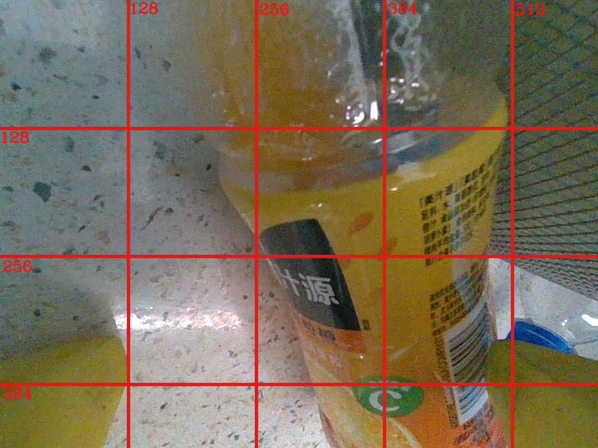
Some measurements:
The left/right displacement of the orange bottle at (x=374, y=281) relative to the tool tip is 1.3 cm right.
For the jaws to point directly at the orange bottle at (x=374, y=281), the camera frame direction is up.
